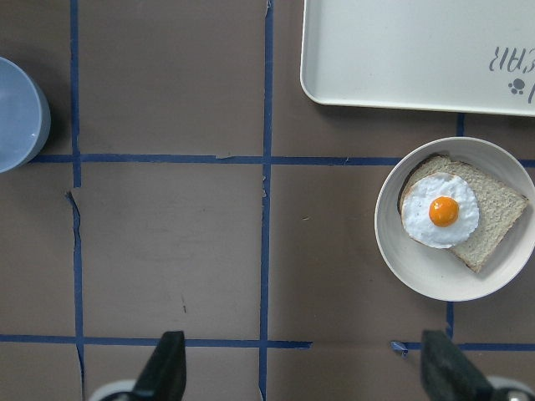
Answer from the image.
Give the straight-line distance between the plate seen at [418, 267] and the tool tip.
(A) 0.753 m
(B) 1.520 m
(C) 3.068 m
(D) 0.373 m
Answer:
(D)
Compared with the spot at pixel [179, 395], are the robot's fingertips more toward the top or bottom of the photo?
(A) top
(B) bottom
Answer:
(A)
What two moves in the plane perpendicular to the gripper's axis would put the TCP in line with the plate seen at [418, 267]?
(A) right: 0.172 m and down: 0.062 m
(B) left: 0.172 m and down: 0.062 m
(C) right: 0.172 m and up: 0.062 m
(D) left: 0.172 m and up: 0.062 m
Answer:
(A)
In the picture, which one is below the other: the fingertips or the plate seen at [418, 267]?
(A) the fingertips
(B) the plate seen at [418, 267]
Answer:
(A)
